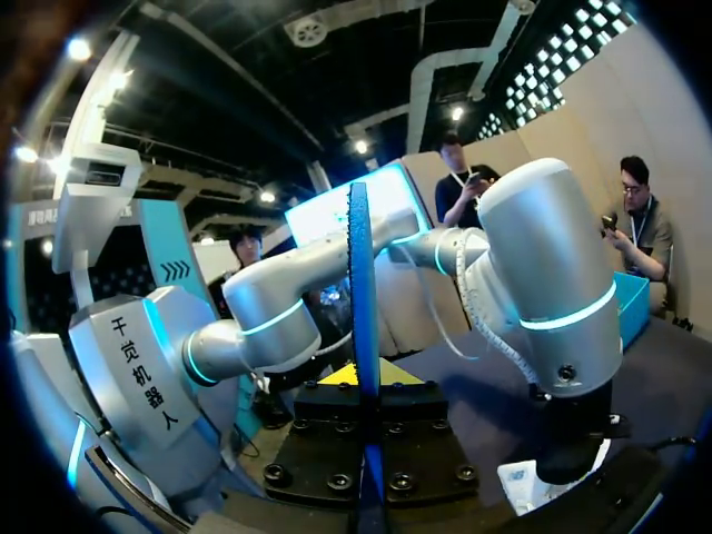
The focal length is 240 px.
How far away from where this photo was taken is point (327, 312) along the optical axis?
89.98 inches

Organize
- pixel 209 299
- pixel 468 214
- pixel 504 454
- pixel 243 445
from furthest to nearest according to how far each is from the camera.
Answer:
pixel 209 299
pixel 243 445
pixel 468 214
pixel 504 454

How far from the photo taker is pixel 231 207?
4.86 meters

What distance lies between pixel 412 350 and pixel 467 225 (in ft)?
4.73

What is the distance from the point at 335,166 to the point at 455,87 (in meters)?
3.58

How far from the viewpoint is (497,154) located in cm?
193.1

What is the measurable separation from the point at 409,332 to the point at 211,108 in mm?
4330

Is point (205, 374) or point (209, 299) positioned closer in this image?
point (205, 374)

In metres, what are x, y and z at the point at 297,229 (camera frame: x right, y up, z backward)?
(-0.621, 0.367, -1.865)

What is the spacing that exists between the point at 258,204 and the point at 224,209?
0.98 meters

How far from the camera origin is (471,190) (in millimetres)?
1302

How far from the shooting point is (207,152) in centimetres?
318.4

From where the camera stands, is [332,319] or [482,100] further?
[482,100]

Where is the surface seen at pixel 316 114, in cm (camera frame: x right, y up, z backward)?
(-108.8, 312.6, -372.8)

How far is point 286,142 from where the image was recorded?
4153mm

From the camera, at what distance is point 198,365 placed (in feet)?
1.14

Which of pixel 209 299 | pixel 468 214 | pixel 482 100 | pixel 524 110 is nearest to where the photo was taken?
pixel 468 214

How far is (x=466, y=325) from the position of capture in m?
2.01

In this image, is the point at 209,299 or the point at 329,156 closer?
the point at 209,299

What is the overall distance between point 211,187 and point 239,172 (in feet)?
2.35

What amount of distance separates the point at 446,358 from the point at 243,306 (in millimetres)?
761

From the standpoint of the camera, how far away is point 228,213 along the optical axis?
15.951ft

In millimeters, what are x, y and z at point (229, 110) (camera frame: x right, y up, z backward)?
(-2348, 2690, -2628)
